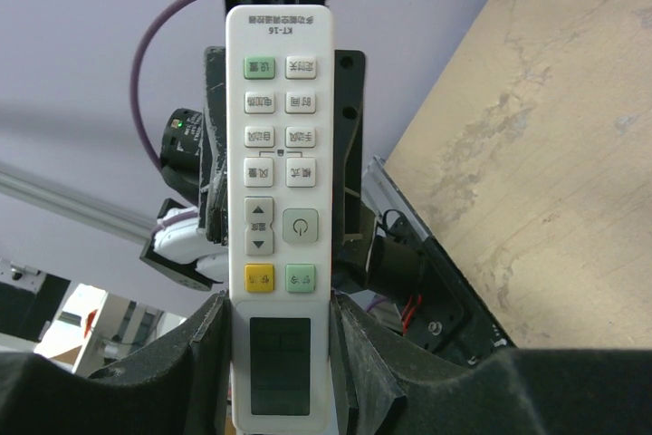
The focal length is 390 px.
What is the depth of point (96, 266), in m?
0.834
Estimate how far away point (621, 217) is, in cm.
27.4
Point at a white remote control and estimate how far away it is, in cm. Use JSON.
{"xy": [281, 58], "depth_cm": 12.8}
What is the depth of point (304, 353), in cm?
13.9
